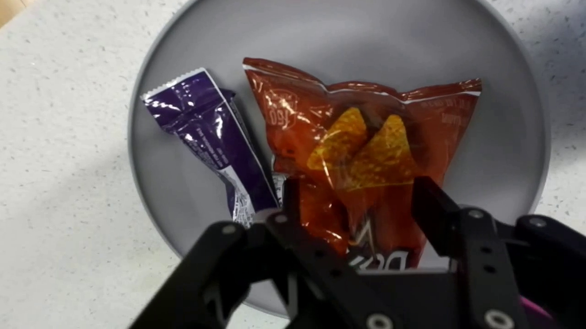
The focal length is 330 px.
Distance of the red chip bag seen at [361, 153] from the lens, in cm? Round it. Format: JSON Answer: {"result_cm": 17}
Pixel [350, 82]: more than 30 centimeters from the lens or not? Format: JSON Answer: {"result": false}
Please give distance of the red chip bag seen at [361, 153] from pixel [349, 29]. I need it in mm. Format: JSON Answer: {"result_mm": 75}
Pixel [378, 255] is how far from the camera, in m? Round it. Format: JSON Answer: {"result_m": 0.18}
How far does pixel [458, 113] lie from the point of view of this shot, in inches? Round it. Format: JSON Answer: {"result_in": 7}
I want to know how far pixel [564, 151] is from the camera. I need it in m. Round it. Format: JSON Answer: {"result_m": 0.21}
